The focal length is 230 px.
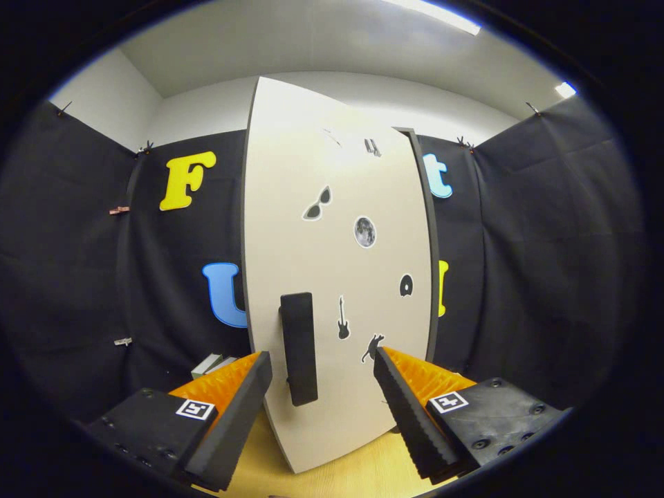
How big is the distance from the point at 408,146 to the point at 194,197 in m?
0.782

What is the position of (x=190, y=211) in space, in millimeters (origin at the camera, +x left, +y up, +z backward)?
(548, 176, -752)

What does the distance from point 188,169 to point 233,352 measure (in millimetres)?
878

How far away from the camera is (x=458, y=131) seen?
1.057 meters

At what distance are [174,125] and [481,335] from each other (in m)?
2.109

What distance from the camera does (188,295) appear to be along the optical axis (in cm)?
71.6

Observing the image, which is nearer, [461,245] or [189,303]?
[189,303]

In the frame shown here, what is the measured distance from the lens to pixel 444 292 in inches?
37.97

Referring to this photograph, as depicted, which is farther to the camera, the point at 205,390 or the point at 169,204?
the point at 169,204

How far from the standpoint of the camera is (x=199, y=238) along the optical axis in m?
0.744

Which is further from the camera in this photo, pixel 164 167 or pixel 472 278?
pixel 472 278

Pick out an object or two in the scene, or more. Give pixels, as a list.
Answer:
- cabinet door (348,277)

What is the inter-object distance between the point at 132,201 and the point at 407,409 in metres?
1.197

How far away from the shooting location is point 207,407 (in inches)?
2.33

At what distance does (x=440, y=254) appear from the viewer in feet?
3.188

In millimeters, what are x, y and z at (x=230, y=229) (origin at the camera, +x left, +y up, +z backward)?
(363, 82, -758)

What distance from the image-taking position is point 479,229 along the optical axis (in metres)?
1.001

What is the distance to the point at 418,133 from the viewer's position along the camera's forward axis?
1.021 metres
